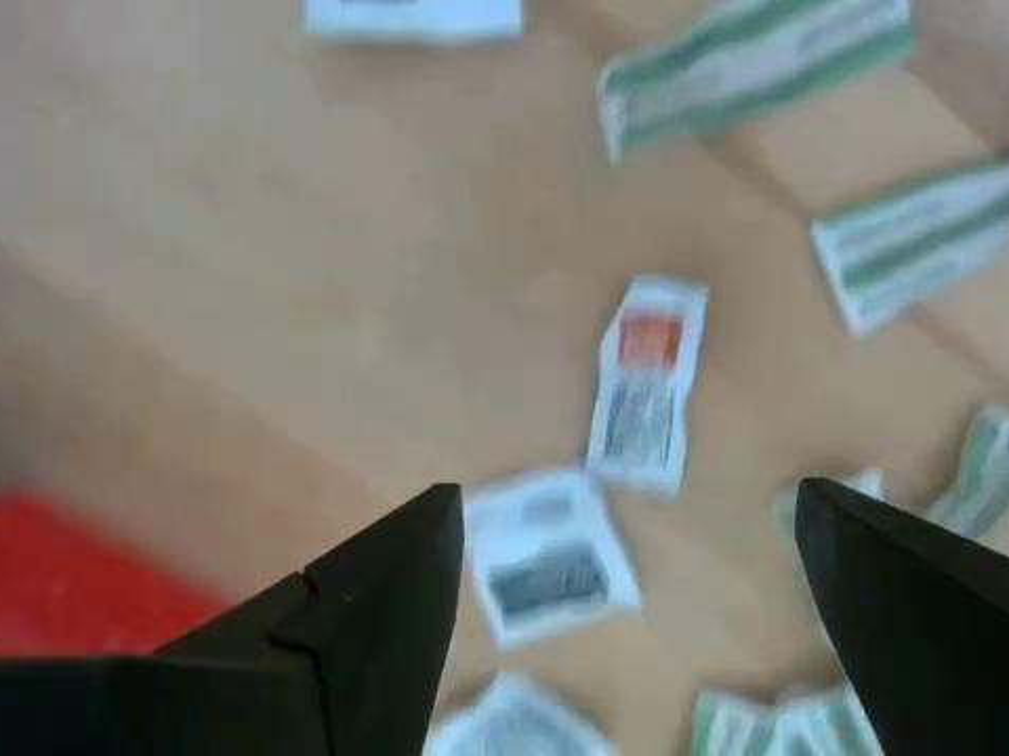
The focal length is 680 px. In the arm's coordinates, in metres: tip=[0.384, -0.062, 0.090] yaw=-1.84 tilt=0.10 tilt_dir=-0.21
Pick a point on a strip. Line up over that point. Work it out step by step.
Strip: pixel (770, 51)
Going straight down, the gripper lands at: (600, 371)
Offset right in the image: about 0.043 m
Offset up in the image: about 0.085 m
Image right, in the arm's axes = (cos(yaw), sin(yaw)) = (cos(-1.84), sin(-1.84)) = (-0.266, -0.964)
Image up, in the arm's axes = (-sin(yaw), cos(yaw)) = (0.964, -0.266)
Move = offset right * image right + offset up * image up = 0.043 * (-0.266, -0.964) + 0.085 * (0.964, -0.266) = (0.071, -0.064) m
Goal = tip + move = (0.384, -0.062) + (0.071, -0.064) = (0.455, -0.126) m
Distance to move = sqrt(0.071^2 + (-0.064)^2) = 0.096 m
Lined up already (within 0.02 m)? 0.096 >= 0.02, so no
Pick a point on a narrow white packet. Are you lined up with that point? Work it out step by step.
Narrow white packet: pixel (652, 337)
Going straight down, the gripper lands at: (600, 371)
Offset right in the image: about 0.015 m
Offset up in the image: about 0.009 m
Image right, in the arm's axes = (cos(yaw), sin(yaw)) = (cos(-1.84), sin(-1.84)) = (-0.266, -0.964)
Image up, in the arm's axes = (-sin(yaw), cos(yaw)) = (0.964, -0.266)
Move = offset right * image right + offset up * image up = 0.015 * (-0.266, -0.964) + 0.009 * (0.964, -0.266) = (0.005, -0.017) m
Goal = tip + move = (0.384, -0.062) + (0.005, -0.017) = (0.389, -0.079) m
Distance to move = sqrt(0.005^2 + (-0.017)^2) = 0.018 m
Lined up (within 0.02 m)? 0.018 < 0.02, so yes
